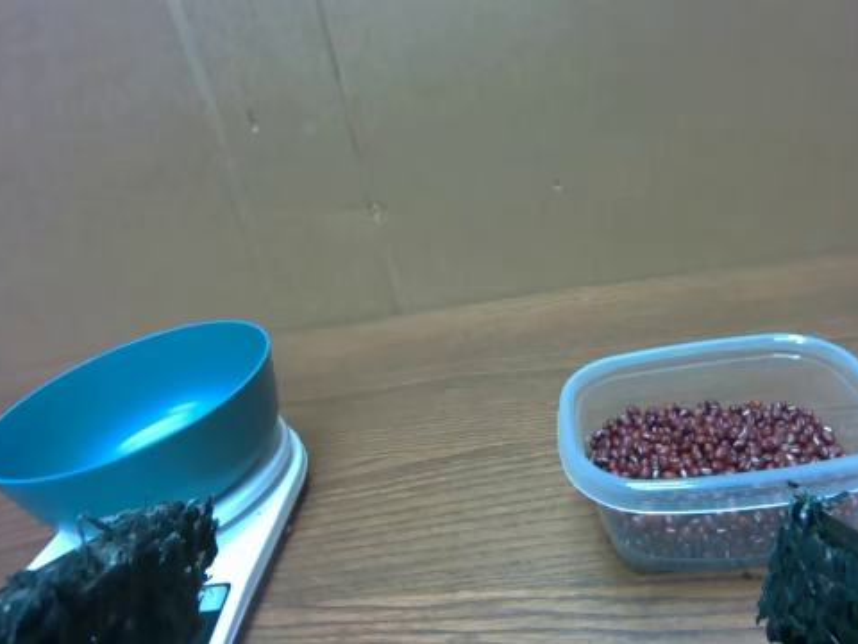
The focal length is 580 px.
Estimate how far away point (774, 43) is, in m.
0.515
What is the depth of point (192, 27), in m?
0.537
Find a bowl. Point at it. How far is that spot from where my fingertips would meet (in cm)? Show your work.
Where the fingertips would meet: at (496, 532), depth ≈ 9.5 cm
Bowl: at (687, 525), depth ≈ 25.6 cm
Forward = object depth − fingertip depth = 25.6 − 9.5 = 16.1 cm
Right of the fingertips ≈ 8.4 cm
Down from the fingertips ≈ 5.6 cm
Straight-line distance = √(forward² + right² + down²) = √(16.1² + 8.4² + 5.6²) = 19.0 cm
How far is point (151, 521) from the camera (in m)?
0.080
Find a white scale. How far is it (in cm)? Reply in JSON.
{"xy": [254, 508], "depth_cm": 35.2}
